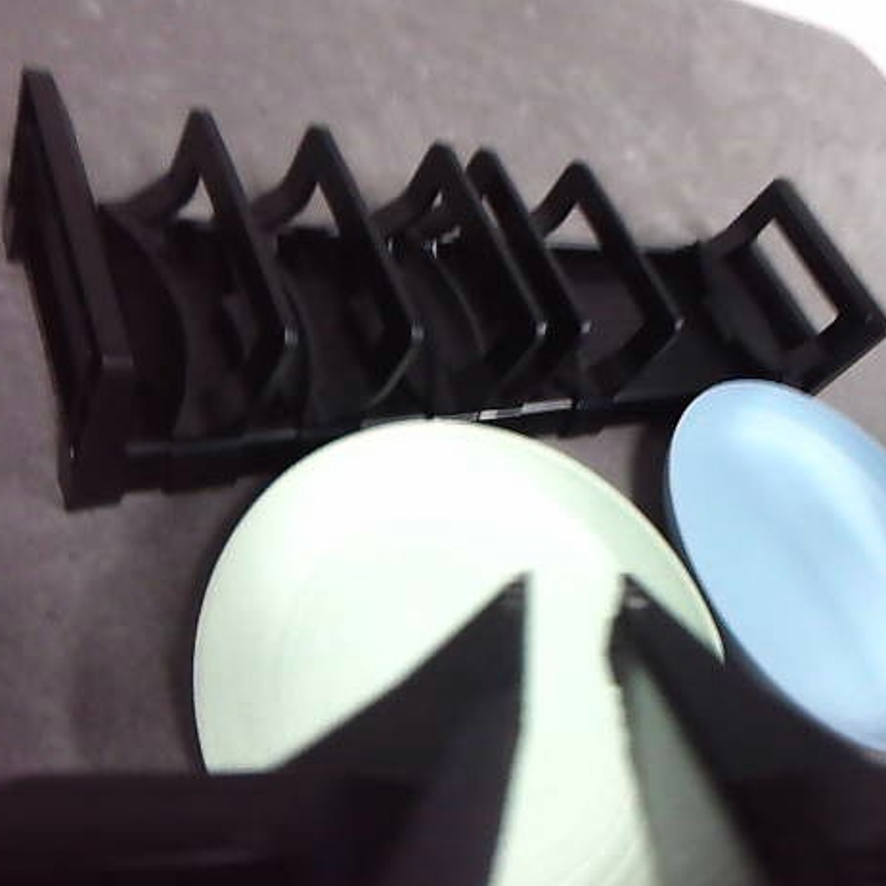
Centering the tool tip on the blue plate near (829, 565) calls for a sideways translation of 13.5 centimeters right.
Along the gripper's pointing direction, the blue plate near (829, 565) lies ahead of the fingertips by 29.0 centimeters.
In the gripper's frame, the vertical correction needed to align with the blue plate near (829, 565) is 15.7 centimeters down.
